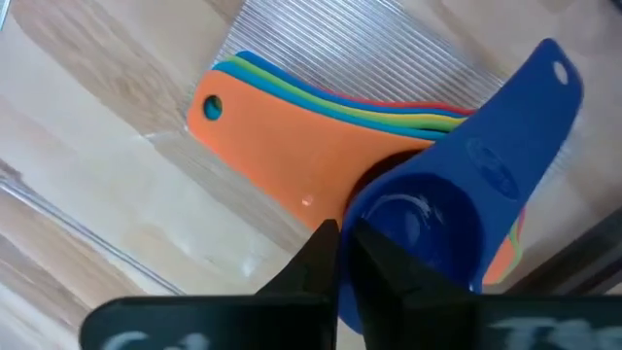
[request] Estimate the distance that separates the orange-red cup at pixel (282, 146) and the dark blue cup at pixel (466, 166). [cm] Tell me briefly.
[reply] Around 6.8 centimetres.
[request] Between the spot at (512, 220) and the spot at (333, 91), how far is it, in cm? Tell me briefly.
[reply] Best guess: 11.2 centimetres.
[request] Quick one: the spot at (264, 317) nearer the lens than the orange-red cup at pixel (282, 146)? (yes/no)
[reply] yes
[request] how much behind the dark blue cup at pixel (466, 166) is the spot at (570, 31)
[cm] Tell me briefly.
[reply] It's 5.2 centimetres farther away.
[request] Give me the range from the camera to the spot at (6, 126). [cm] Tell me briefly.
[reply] 20.8 centimetres from the camera.
